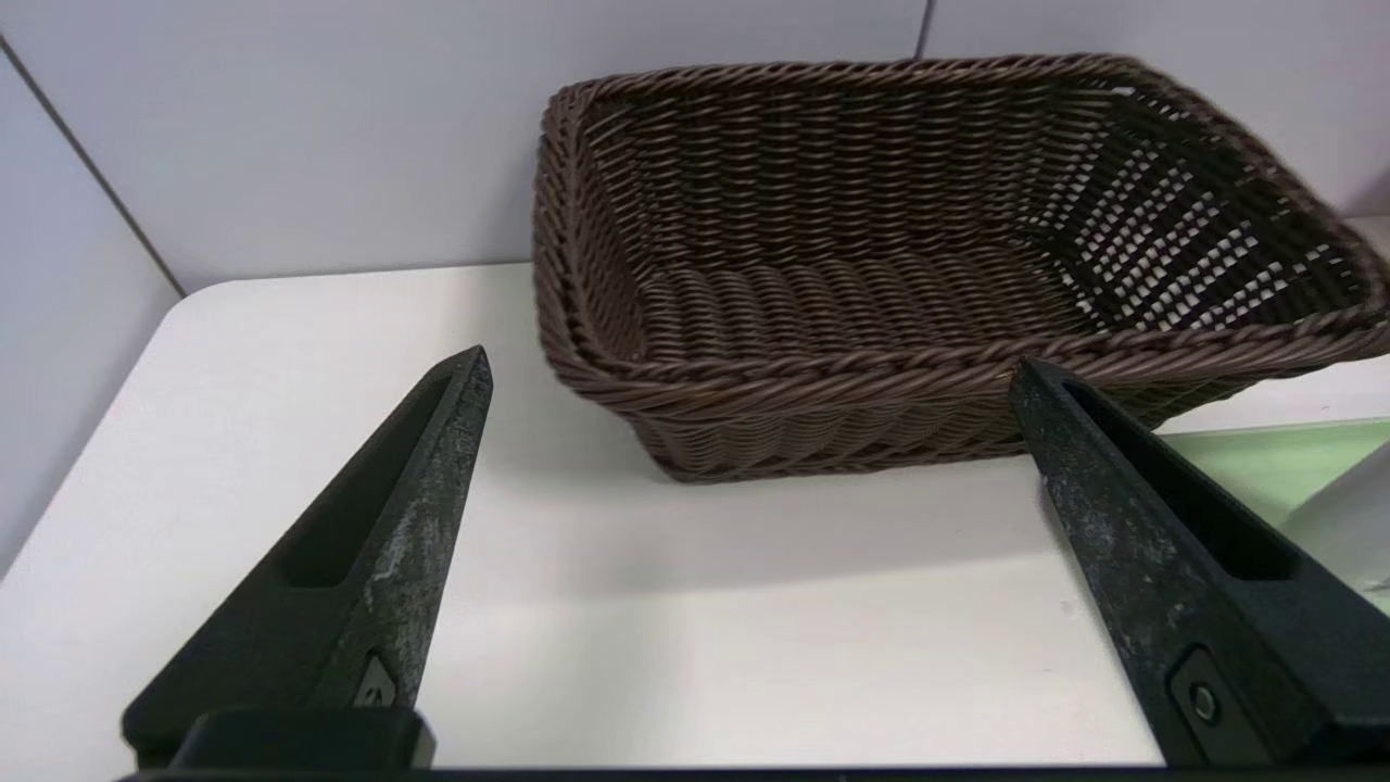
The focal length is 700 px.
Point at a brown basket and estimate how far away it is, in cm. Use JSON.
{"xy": [923, 357], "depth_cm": 21.3}
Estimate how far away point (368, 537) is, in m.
0.08
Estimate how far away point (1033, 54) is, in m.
0.34
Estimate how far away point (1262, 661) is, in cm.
6.7
